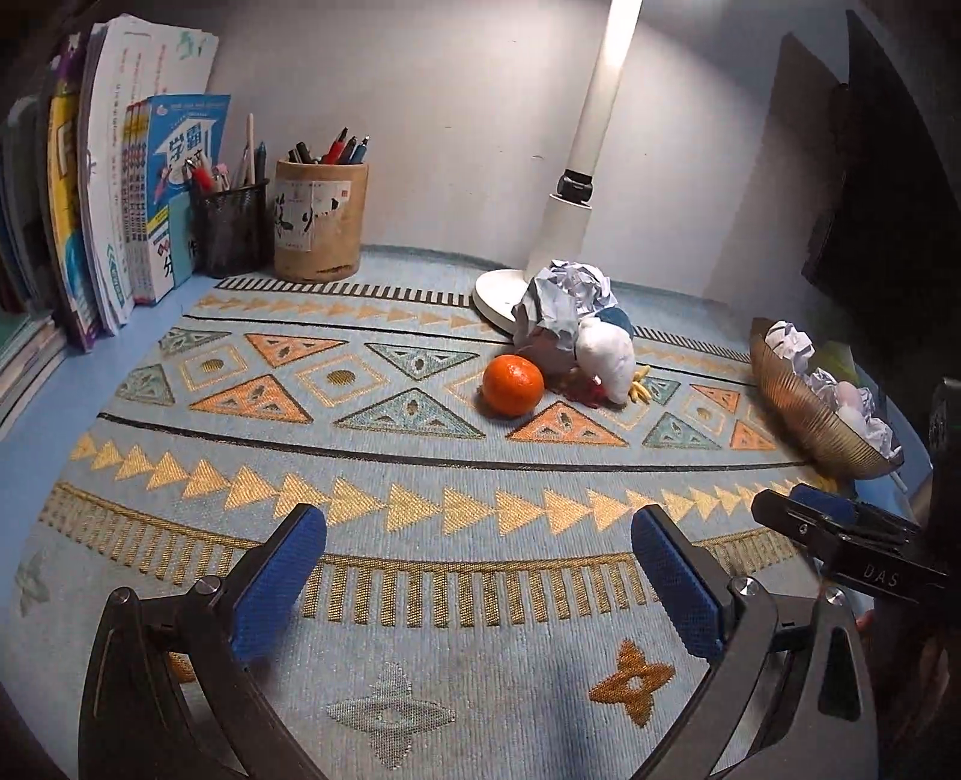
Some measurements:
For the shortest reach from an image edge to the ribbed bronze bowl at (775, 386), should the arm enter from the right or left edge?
right
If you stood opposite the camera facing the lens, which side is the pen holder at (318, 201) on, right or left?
right
